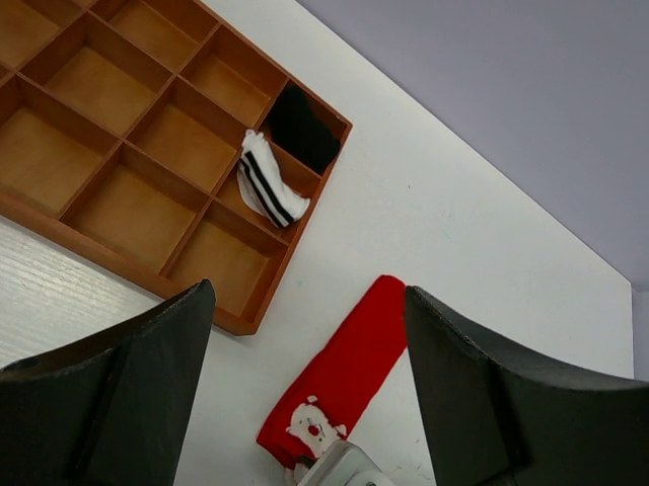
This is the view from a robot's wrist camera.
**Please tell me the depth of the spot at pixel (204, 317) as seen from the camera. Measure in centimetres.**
~13.7 centimetres.

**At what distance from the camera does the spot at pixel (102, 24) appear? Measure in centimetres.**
~34.0 centimetres.

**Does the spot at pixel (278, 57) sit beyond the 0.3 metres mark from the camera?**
Yes.

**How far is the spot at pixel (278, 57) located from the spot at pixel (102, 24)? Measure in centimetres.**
~19.8 centimetres.

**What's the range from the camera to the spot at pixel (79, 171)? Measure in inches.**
~13.3 inches.

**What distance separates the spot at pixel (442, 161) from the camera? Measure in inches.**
~23.3 inches.

